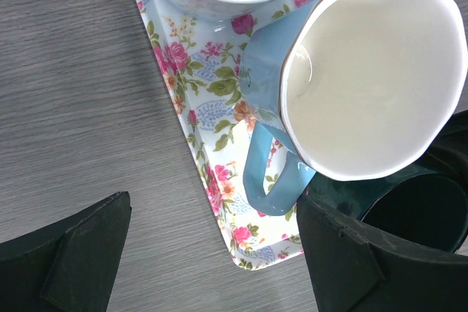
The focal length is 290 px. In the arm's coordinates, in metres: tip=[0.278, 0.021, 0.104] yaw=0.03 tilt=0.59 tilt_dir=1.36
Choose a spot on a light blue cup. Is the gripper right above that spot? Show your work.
Light blue cup: at (413, 119)
Spot straight below the gripper: (197, 157)
Error right in the image ≈ 0.092 m
Error up in the image ≈ 0.042 m
Image right, in the arm's axes = (cos(yaw), sin(yaw)) = (cos(0.03), sin(0.03)) = (1.000, 0.030)
Image up, in the arm's axes = (-sin(yaw), cos(yaw)) = (-0.030, 1.000)
Move = error right · image right + error up · image up = 0.092 · (1.000, 0.030) + 0.042 · (-0.030, 1.000) = (0.091, 0.045) m
New position = tip + move = (0.278, 0.021) + (0.091, 0.045) = (0.369, 0.066) m
Length of the move = √(0.091² + 0.045²) = 0.102 m
Lined up (within 0.02 m)? 0.102 ≥ 0.02, so no
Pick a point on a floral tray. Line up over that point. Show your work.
Floral tray: at (198, 45)
Spot straight below the gripper: (197, 157)
Error right in the image ≈ 0.003 m
Error up in the image ≈ 0.080 m
Image right, in the arm's axes = (cos(yaw), sin(yaw)) = (cos(0.03), sin(0.03)) = (1.000, 0.030)
Image up, in the arm's axes = (-sin(yaw), cos(yaw)) = (-0.030, 1.000)
Move = error right · image right + error up · image up = 0.003 · (1.000, 0.030) + 0.080 · (-0.030, 1.000) = (0.001, 0.080) m
New position = tip + move = (0.278, 0.021) + (0.001, 0.080) = (0.279, 0.101) m
Length of the move = √(0.001² + 0.080²) = 0.080 m
Already lined up (within 0.02 m)? 0.080 ≥ 0.02, so no
